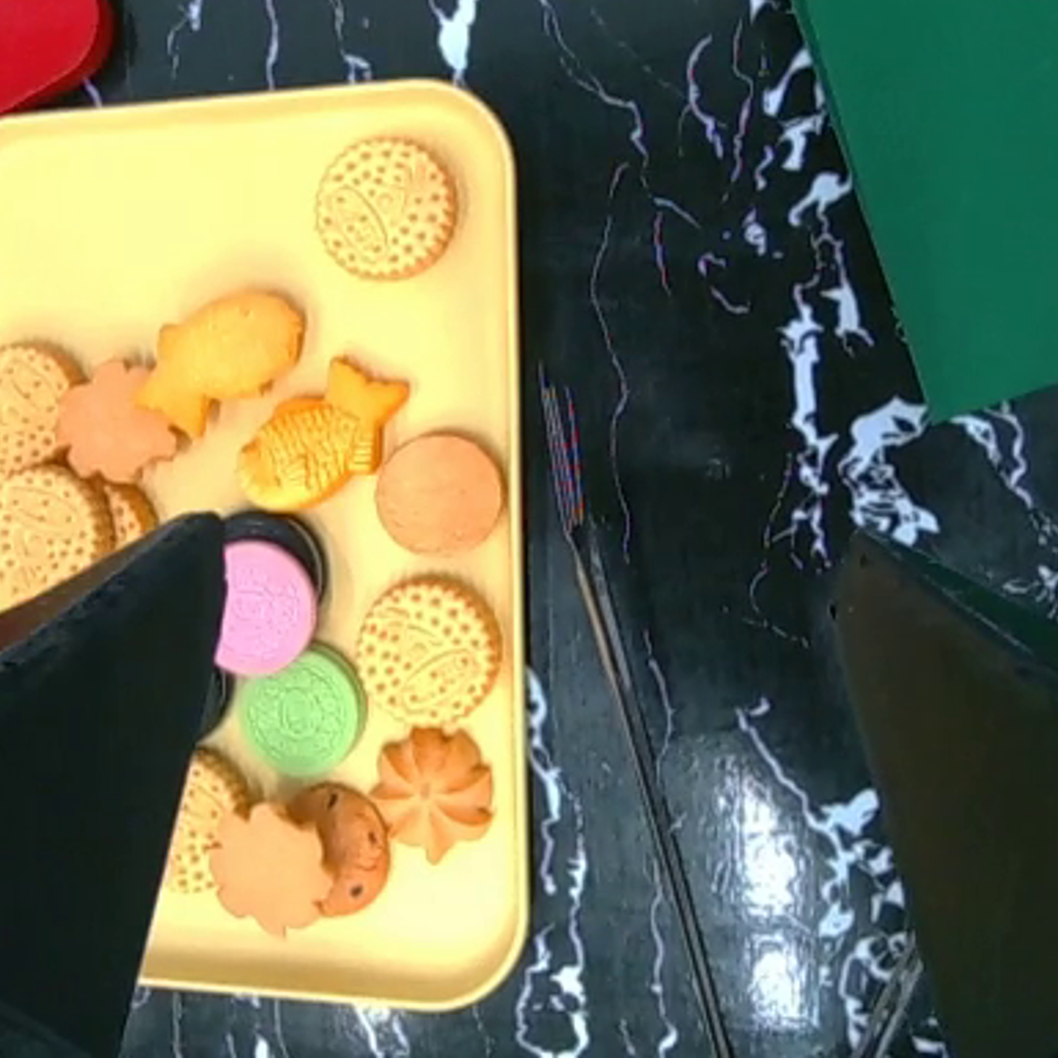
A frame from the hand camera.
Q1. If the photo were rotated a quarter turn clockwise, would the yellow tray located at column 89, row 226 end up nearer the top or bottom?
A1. Top.

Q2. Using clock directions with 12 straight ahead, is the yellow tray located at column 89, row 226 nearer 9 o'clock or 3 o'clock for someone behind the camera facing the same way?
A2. 9 o'clock.

